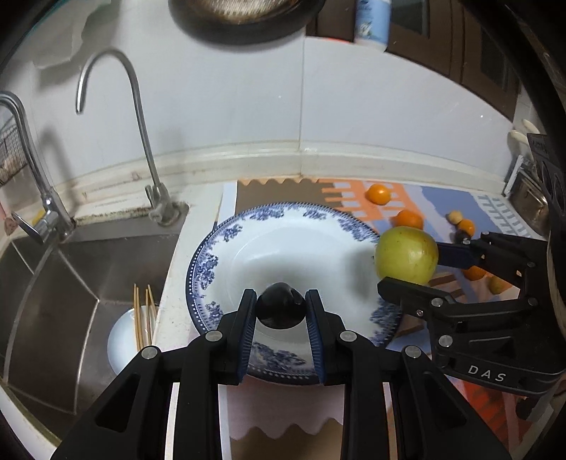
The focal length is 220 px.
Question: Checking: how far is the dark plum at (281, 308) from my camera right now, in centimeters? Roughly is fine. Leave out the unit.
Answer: 11

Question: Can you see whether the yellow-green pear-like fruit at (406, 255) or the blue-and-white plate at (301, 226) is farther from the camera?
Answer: blue-and-white plate

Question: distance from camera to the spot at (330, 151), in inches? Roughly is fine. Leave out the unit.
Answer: 14

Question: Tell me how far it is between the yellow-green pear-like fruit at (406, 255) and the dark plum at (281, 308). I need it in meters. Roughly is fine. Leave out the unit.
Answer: 0.09

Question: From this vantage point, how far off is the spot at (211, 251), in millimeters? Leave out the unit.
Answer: 226

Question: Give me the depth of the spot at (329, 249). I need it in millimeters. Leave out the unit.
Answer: 239

